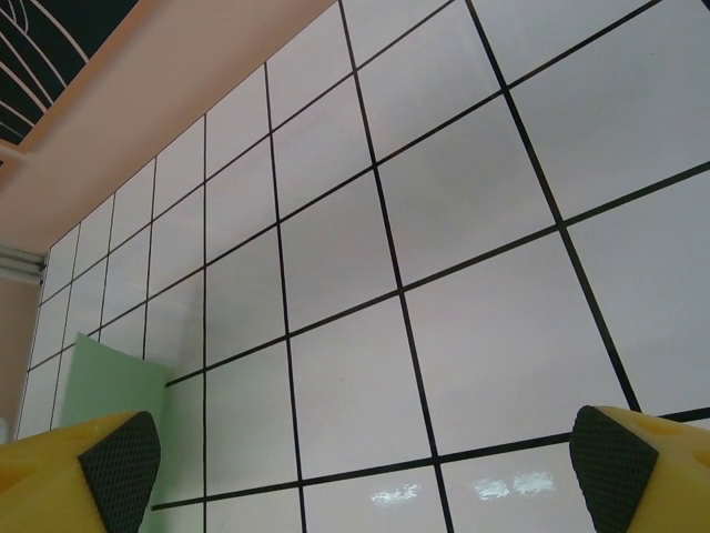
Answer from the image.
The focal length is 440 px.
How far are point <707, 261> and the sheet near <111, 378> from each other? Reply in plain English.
The sheet near <111, 378> lies at a distance from point <707, 261> of about 40.6 centimetres.
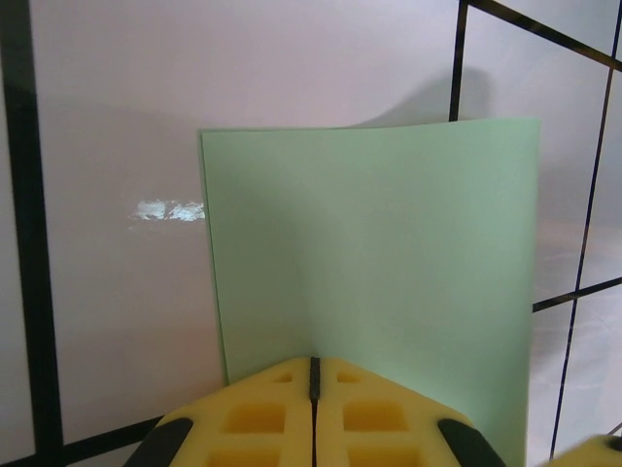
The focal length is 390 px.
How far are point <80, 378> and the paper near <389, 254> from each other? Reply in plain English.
The paper near <389, 254> lies at a distance from point <80, 378> of about 7.5 centimetres.
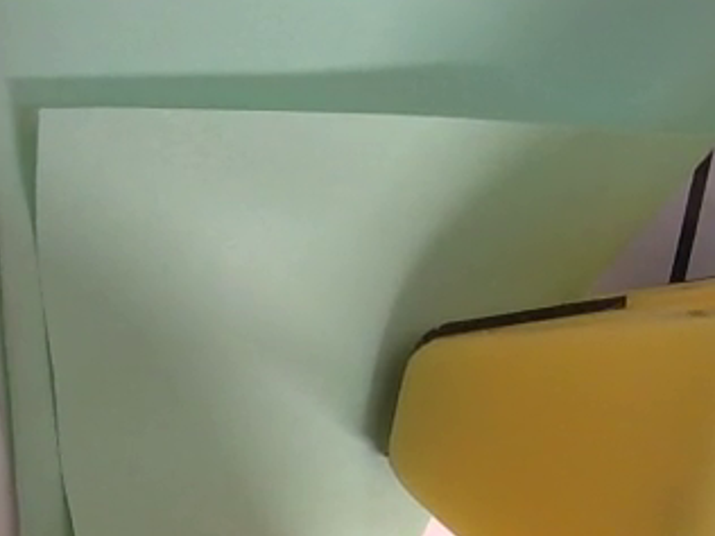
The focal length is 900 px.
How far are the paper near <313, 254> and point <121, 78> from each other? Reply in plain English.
Point <121, 78> lies at a distance from the paper near <313, 254> of about 2.4 centimetres.
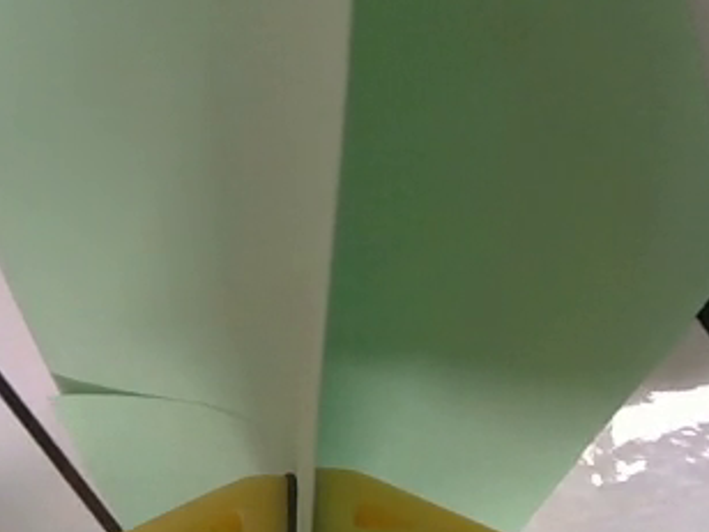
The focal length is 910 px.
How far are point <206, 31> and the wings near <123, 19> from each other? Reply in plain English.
The wings near <123, 19> lies at a distance from point <206, 31> of about 1.1 centimetres.
